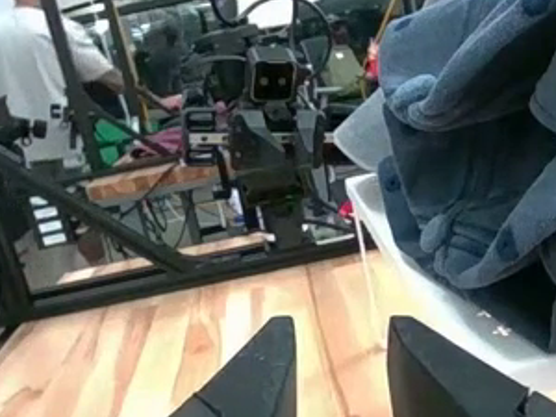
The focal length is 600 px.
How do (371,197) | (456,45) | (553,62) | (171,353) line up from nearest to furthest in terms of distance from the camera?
(553,62) → (456,45) → (371,197) → (171,353)

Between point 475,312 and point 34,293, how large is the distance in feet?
2.406

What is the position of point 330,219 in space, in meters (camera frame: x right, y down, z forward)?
(0.074, 0.016, 0.836)

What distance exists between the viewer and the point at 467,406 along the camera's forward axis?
0.226 feet

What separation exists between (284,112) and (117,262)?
1.435 ft

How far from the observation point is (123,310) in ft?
2.474

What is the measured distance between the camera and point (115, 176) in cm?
188.7

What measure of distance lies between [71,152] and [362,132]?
197.9cm

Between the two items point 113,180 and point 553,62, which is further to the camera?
point 113,180

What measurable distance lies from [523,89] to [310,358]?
0.401 m

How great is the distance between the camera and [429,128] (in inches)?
8.04

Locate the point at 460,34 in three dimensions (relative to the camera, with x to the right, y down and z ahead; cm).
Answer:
(7.6, -7.2, 25.3)

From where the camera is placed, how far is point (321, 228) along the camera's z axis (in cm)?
82.6

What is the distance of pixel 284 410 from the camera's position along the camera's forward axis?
0.256ft

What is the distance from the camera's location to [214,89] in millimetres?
652

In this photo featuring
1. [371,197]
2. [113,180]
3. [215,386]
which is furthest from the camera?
[113,180]

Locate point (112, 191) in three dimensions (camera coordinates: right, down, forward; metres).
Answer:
(-0.495, -0.048, 1.829)

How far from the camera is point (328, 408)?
1.506 ft

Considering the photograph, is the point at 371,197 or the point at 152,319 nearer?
the point at 371,197

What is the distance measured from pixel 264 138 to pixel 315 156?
56 mm

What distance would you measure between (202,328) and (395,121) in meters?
0.465

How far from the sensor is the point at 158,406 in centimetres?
51.6

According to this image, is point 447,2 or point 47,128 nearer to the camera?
point 447,2
